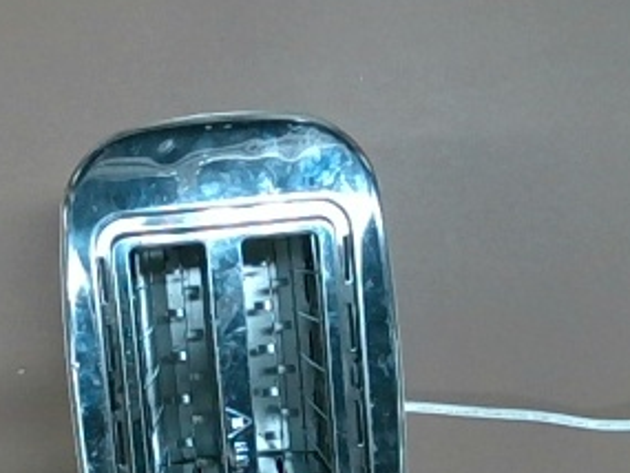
How far away does the surface at <471, 32> sit from the point where this was shot in cm? Roughly is fine.
About 60 cm

Would you say the surface at <604, 200> or the surface at <231, 120> is farther from the camera?
The surface at <604, 200>

Can you tell how far the surface at <613, 343> is from the camera in cm? Roughly is fine.
About 60 cm

